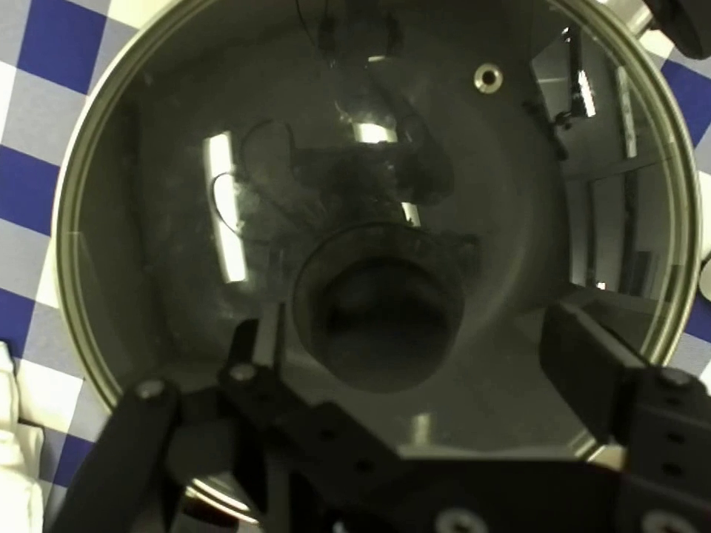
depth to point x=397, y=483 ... 8.2 cm
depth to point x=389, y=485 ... 8.2 cm
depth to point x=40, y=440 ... 34.4 cm
